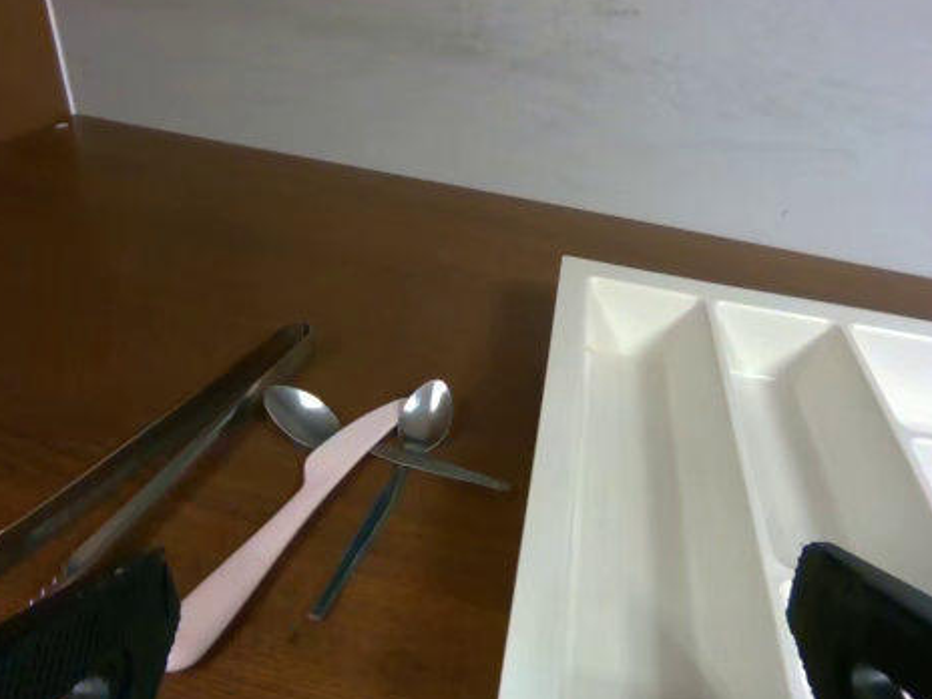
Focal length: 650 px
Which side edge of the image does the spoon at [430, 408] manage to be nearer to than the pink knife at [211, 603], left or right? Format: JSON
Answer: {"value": "right"}
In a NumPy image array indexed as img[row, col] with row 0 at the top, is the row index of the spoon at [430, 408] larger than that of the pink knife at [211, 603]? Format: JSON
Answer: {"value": "no"}
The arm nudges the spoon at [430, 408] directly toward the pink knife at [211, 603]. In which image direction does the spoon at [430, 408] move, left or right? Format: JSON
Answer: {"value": "left"}
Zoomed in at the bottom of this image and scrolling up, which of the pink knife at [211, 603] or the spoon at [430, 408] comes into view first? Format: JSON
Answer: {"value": "the pink knife"}
